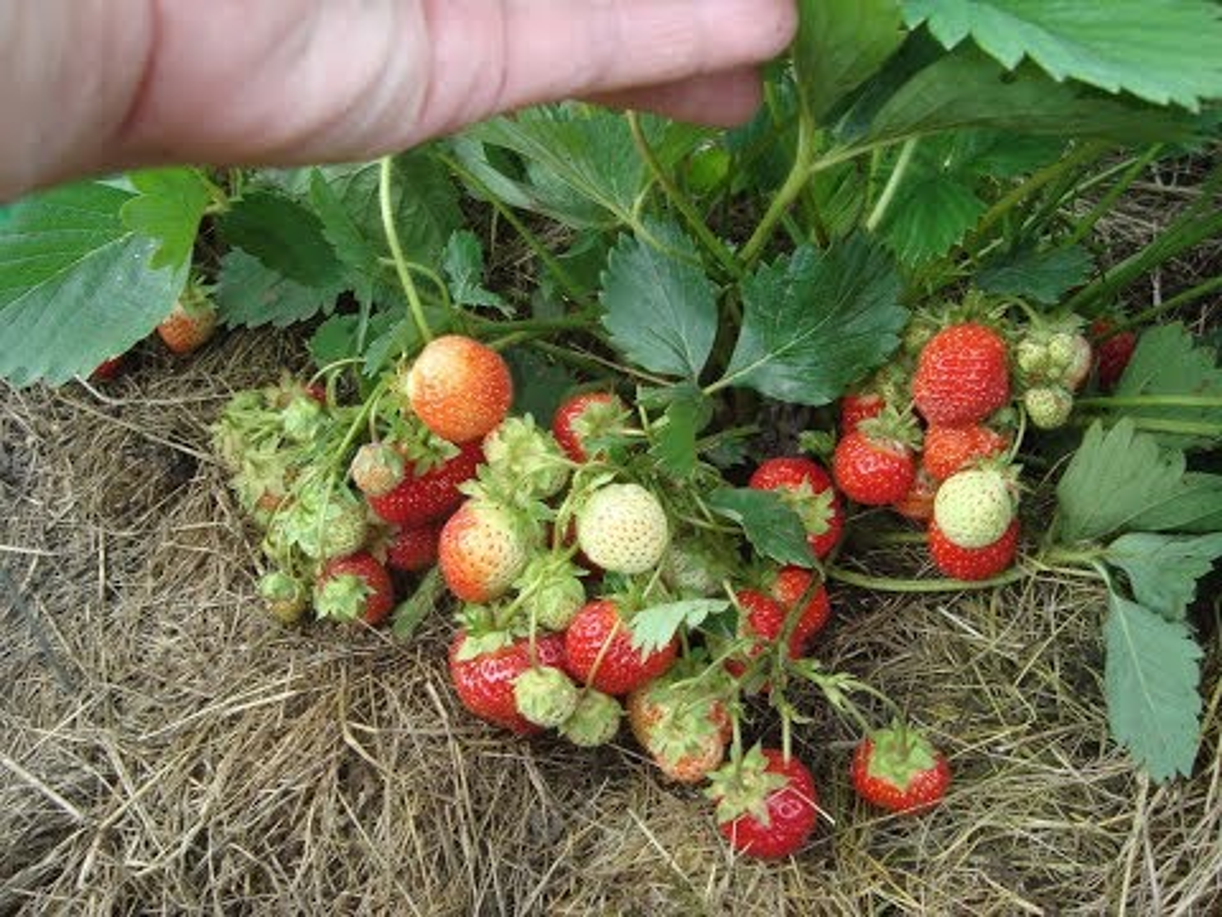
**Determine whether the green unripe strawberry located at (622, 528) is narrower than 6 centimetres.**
yes

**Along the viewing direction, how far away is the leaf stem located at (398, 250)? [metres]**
0.619 metres

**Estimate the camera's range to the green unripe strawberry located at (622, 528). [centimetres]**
58.3 centimetres

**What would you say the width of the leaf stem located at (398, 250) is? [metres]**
0.003 metres

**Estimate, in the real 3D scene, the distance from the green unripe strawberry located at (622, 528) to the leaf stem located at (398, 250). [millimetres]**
109 millimetres

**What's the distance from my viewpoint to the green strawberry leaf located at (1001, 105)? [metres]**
0.503 metres

